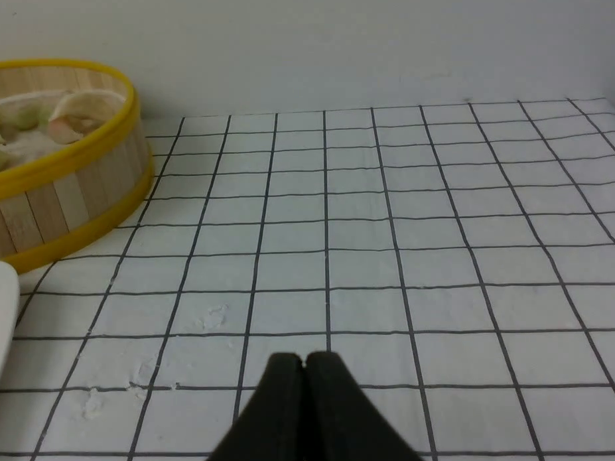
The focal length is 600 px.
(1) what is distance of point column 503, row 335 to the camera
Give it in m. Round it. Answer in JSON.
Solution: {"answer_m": 0.33}
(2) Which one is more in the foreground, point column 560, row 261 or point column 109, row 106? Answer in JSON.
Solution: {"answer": "point column 560, row 261"}
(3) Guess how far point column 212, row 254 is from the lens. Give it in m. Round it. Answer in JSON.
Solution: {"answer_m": 0.41}
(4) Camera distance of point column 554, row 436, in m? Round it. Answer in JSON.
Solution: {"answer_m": 0.28}
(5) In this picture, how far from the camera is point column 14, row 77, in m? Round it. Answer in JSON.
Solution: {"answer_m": 0.55}
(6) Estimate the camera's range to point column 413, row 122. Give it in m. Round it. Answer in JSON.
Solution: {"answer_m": 0.58}
